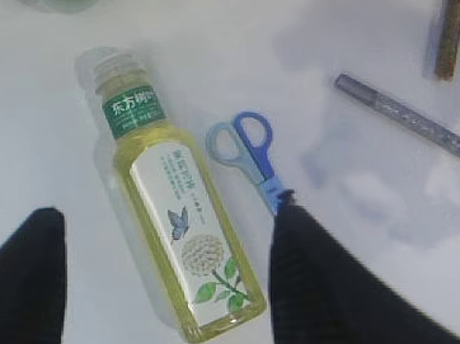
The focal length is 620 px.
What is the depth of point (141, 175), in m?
0.420
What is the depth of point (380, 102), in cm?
50.4
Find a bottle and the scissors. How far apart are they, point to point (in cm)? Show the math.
Bottle: pixel (159, 164), depth ≈ 42.2 cm
Scissors: pixel (252, 158), depth ≈ 48.7 cm
Gap across the image ≈ 7.2 cm
Depth gap = 48.7 - 42.2 = 6.5 cm
Straight-line distance = √(gap across the image² + depth gap²) = √(7.2² + 6.5²) = 9.7 cm
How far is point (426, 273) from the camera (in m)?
0.482
